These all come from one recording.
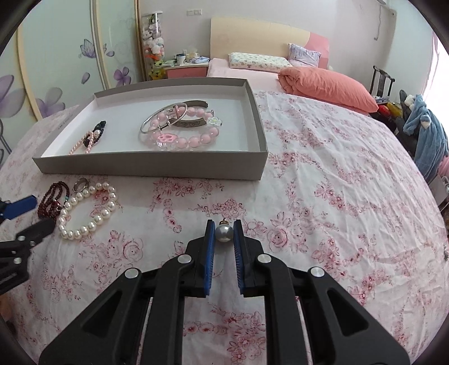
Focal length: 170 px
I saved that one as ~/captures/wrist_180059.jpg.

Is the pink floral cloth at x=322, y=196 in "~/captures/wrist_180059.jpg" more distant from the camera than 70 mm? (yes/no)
yes
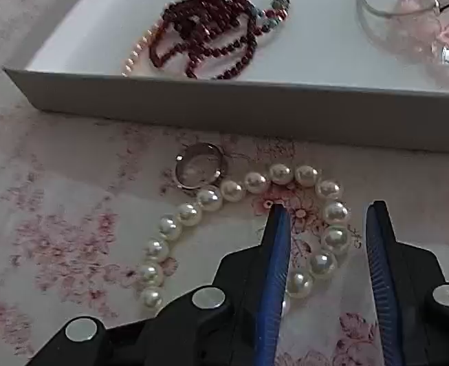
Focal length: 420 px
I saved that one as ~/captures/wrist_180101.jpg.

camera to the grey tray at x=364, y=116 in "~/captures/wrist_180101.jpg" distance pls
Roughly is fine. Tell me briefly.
I'd say 127 mm.
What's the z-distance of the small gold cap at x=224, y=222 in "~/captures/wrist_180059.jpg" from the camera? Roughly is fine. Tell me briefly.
I'd say 132 mm.
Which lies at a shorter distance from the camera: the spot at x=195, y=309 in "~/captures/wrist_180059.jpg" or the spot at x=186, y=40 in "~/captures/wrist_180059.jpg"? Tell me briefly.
The spot at x=195, y=309 in "~/captures/wrist_180059.jpg" is closer to the camera.
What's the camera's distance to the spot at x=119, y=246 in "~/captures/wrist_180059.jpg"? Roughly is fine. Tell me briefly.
Close to 113 mm.
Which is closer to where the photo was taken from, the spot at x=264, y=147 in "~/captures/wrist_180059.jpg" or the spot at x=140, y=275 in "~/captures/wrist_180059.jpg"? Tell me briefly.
It's the spot at x=140, y=275 in "~/captures/wrist_180059.jpg".
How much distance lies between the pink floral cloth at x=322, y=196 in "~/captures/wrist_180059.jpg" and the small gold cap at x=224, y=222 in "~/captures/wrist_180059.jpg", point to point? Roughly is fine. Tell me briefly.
Roughly 100 mm in a straight line.
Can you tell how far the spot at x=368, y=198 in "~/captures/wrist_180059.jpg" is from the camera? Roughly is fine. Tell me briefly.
It's 150 mm away.
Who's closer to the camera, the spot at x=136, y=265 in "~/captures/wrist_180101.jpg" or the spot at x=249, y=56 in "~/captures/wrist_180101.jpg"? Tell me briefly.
The spot at x=136, y=265 in "~/captures/wrist_180101.jpg", by the look of it.
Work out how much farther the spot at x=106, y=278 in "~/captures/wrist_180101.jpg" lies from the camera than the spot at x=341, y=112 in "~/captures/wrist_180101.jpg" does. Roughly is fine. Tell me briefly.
32 mm farther.
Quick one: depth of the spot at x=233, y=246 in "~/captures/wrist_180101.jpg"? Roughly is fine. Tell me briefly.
Around 147 mm.
